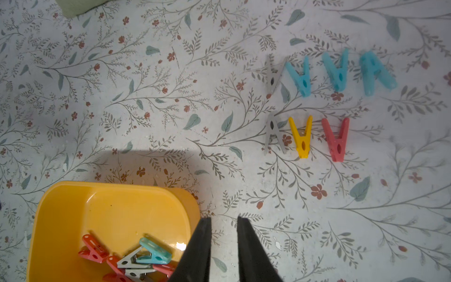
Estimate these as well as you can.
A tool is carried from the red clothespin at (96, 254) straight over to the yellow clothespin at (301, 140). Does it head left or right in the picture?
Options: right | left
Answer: right
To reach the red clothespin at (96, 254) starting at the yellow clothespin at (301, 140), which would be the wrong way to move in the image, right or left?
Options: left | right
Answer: right
